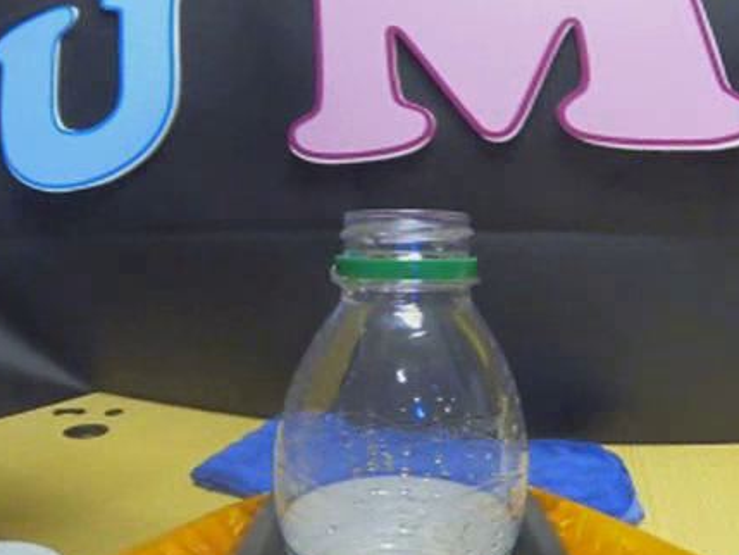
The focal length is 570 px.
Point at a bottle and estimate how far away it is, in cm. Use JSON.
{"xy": [400, 478], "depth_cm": 11.5}
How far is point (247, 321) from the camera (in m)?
0.625
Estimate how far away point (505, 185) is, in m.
0.515
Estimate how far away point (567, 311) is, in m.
0.537
